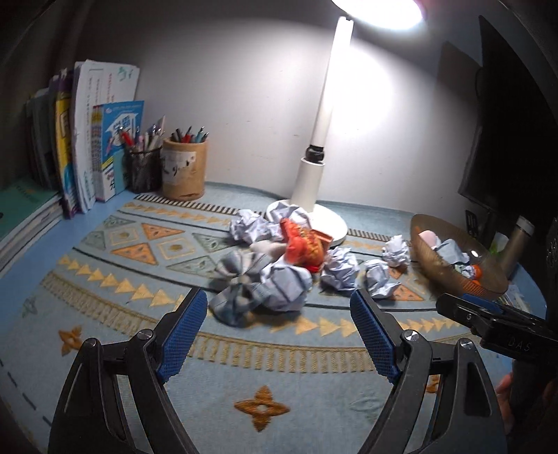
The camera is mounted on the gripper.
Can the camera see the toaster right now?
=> No.
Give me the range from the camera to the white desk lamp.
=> 39.7 cm.
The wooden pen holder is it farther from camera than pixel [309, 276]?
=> Yes.
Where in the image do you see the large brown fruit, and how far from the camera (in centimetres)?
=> Not in this picture.
